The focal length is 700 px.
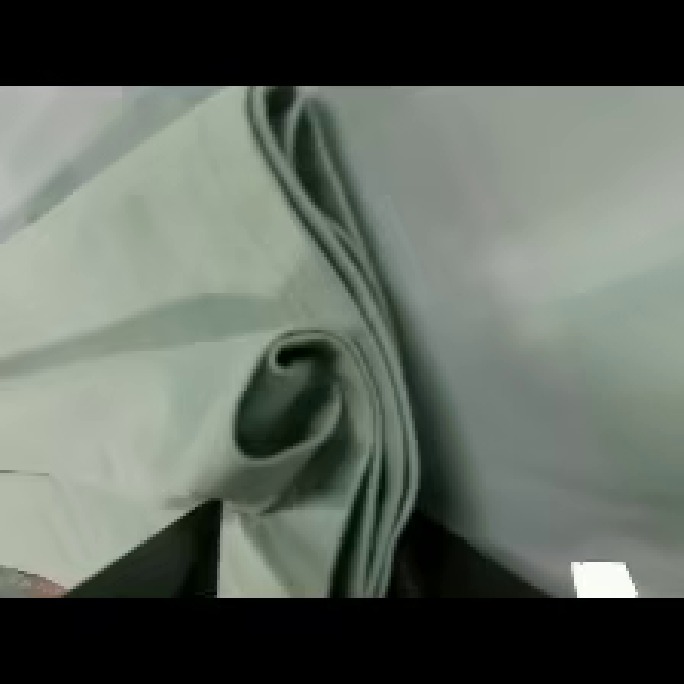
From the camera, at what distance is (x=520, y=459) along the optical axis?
0.134 m

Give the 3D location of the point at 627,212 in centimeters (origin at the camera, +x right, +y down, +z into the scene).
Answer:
(5.0, -2.5, 10.5)

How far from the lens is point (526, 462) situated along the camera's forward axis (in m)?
0.133

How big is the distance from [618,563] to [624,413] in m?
0.034

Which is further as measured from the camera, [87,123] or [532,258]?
[87,123]

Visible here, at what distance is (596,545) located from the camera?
0.132 m

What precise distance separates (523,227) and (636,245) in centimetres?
1.7

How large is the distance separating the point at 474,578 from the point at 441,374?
1.63 inches

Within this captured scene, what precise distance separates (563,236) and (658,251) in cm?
1.4

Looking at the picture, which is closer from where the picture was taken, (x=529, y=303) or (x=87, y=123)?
(x=529, y=303)

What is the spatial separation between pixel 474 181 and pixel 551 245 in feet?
0.054

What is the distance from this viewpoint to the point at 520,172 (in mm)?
111

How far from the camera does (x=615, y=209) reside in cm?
10.6

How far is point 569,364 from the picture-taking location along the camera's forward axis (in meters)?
0.119

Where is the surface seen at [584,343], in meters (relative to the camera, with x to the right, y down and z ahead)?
(0.048, -0.006, 0.116)

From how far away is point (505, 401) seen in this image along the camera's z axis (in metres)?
0.131

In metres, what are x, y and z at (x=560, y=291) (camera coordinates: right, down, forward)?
(0.043, -0.015, 0.115)

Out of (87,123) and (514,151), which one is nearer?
(514,151)

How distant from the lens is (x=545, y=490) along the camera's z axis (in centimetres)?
13.3

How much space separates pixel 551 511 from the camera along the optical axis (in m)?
0.135
